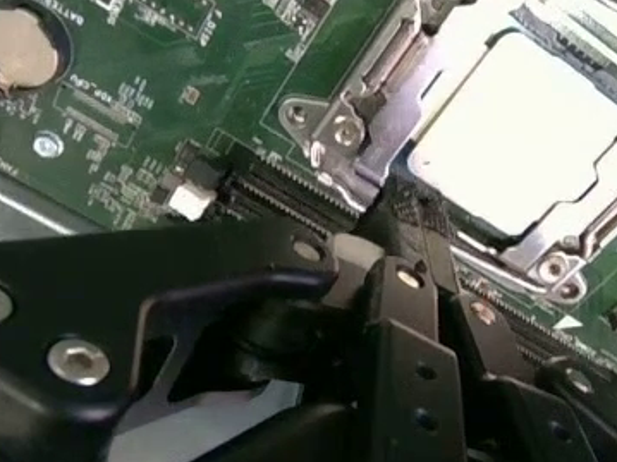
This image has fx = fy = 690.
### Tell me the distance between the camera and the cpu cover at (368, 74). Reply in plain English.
It's about 16.5 centimetres away.

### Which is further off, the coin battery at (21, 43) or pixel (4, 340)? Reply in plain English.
It would be the coin battery at (21, 43).

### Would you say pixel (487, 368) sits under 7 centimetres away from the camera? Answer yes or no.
no

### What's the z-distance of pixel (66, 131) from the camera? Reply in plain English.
Pixel (66, 131) sits about 19.0 centimetres away.

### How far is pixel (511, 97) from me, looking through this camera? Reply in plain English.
It's roughly 16.1 centimetres from the lens.

